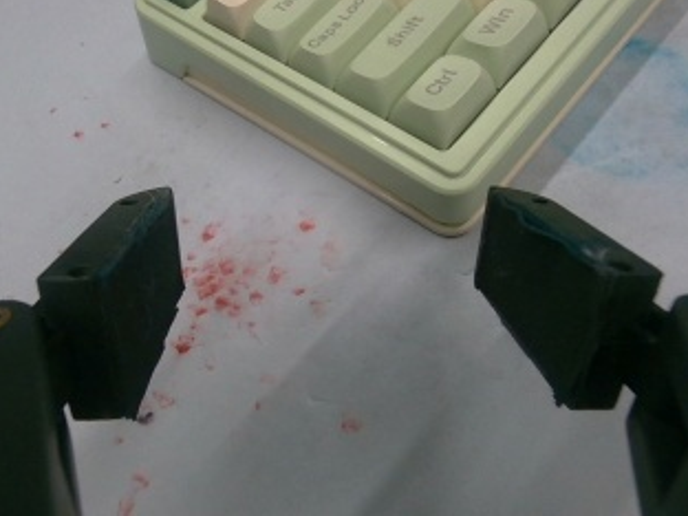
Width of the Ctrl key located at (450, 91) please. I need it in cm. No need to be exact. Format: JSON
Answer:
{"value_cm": 2}
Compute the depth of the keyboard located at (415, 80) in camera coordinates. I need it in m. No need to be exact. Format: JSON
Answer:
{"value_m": 0.13}
